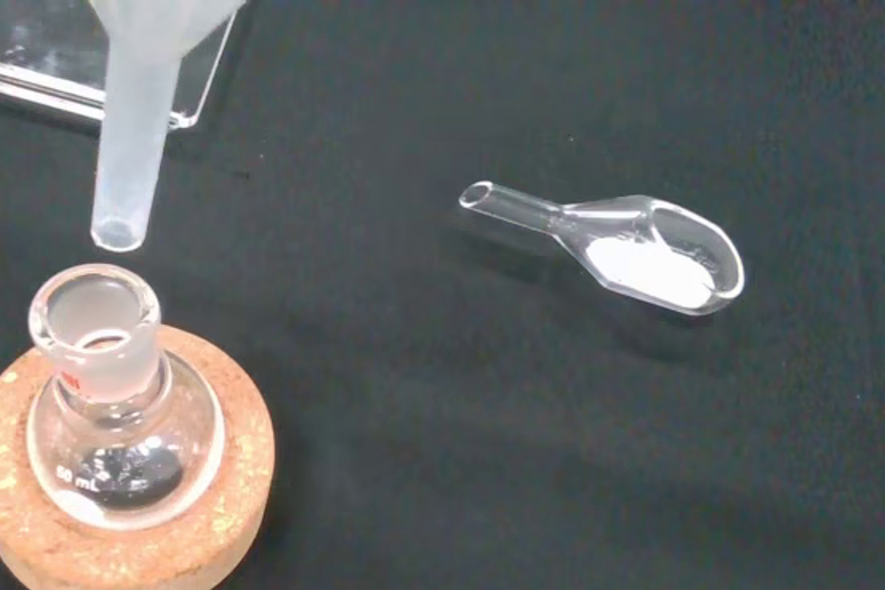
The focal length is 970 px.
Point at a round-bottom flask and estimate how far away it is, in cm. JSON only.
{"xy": [126, 424], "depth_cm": 28.0}
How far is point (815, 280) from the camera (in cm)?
44.8
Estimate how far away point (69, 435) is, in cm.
28.3
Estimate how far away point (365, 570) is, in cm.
34.3
